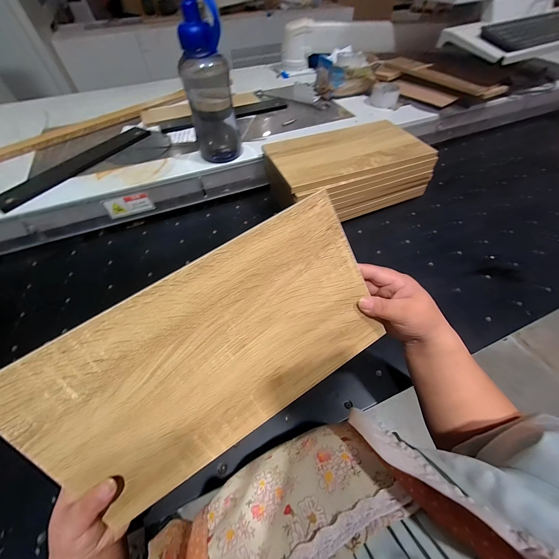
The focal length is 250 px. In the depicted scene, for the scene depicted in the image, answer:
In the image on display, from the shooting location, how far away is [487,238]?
58.2 centimetres

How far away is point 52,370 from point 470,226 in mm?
794

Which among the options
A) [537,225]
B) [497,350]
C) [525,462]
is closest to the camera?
[525,462]

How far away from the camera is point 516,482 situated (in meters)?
0.169

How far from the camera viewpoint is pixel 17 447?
21.7 centimetres

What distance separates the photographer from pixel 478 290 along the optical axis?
50.1cm

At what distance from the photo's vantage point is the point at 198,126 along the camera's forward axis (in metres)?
0.558

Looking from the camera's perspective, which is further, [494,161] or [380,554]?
[494,161]

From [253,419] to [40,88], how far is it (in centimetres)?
218.8

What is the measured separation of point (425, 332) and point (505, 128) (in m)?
1.038

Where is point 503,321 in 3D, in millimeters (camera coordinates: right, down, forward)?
(412, 77, 455)

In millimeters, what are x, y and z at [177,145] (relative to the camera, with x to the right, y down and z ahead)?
(-279, -366, 675)

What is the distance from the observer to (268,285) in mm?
262

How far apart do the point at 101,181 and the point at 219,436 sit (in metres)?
0.622

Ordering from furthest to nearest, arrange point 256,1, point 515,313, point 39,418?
point 256,1 > point 515,313 > point 39,418

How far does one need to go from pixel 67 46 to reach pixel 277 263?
7.631 feet

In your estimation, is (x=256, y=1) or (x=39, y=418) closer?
(x=39, y=418)

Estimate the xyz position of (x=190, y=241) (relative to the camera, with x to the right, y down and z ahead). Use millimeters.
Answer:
(-220, -94, 608)

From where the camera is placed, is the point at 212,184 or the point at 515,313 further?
the point at 212,184

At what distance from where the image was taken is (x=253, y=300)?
259 millimetres

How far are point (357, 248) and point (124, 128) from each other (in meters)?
0.745

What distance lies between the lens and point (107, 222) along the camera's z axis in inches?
23.39

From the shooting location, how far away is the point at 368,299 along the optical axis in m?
0.292
